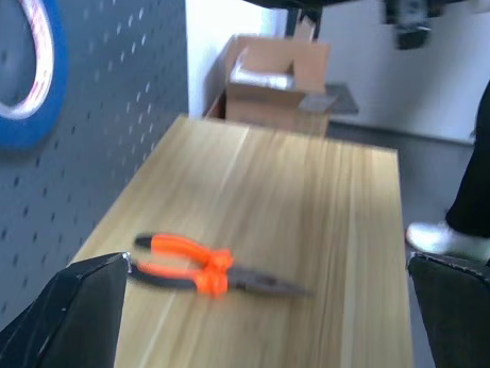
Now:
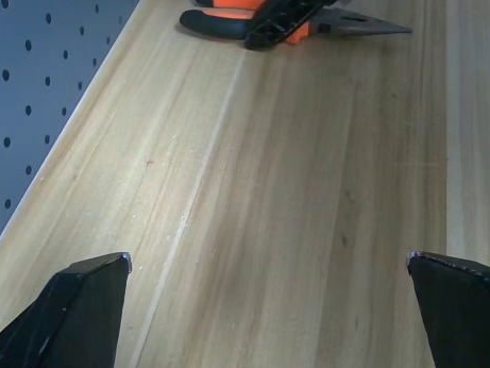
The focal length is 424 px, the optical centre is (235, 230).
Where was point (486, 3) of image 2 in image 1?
[377, 269]
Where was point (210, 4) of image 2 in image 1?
[148, 251]
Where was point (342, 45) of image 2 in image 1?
[257, 300]
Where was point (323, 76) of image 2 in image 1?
[237, 330]
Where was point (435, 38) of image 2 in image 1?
[334, 300]
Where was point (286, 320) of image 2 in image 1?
out of view
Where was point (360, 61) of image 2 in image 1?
[270, 317]
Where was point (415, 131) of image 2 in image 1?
out of view
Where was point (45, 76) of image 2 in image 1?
out of view
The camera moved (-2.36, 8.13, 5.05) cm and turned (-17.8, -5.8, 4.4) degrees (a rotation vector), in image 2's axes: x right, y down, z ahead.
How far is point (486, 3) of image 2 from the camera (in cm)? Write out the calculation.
In image 1: (377, 269)
Lens distortion: too large to triangulate
Depth by eye: about 32.4 cm
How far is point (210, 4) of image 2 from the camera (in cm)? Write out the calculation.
In image 1: (148, 251)
Lens distortion: small
Without the rotation = (148, 251) rotated by (17.8, 5.8, -4.4) degrees = (187, 123)
Shift in y = 123 - 4 = 119 px
Pixels from centre = 123 - 230 = -107 px
Depth = (focal length * move down - pixels from centre * move ahead) / shift = (424 * 8.13 - (-107) * 5.05) / 119 = (3447.12 - (-540.35)) / 119 = 3987.47 / 119 = 33.5 cm
